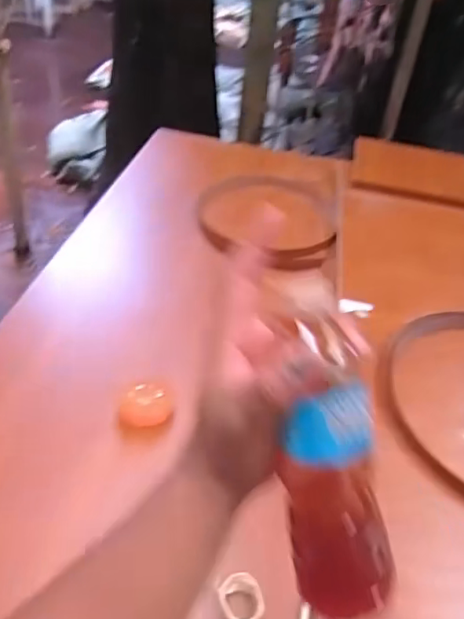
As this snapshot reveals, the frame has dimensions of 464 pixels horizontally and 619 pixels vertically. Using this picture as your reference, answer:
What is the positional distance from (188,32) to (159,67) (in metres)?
0.17

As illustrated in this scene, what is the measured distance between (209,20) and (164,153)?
1.01 m

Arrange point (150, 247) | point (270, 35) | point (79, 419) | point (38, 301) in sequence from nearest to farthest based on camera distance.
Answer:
point (79, 419) → point (38, 301) → point (150, 247) → point (270, 35)

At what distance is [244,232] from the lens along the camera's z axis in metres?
1.12

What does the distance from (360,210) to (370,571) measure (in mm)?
985

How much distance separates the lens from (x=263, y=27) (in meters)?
1.81

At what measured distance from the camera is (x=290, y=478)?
0.974 feet

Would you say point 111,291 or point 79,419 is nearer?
point 79,419

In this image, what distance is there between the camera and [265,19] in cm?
178.7

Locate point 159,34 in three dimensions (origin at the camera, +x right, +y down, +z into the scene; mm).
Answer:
(-250, -951, 1956)

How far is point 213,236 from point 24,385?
496 mm

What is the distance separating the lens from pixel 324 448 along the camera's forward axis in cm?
27.9

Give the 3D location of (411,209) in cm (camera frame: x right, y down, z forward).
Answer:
(39.0, -21.7, 121.8)

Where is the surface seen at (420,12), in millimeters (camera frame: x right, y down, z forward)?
(607, -954, 1810)

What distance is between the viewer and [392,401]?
2.431ft

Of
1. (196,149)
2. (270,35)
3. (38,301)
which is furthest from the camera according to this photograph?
(270,35)

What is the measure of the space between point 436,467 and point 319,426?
0.47 m

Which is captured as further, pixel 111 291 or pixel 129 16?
pixel 129 16

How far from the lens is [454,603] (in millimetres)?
624

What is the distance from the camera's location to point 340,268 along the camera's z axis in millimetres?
1026

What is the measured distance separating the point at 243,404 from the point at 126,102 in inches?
79.51

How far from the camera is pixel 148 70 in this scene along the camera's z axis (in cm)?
199.6

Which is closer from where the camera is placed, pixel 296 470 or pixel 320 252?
pixel 296 470
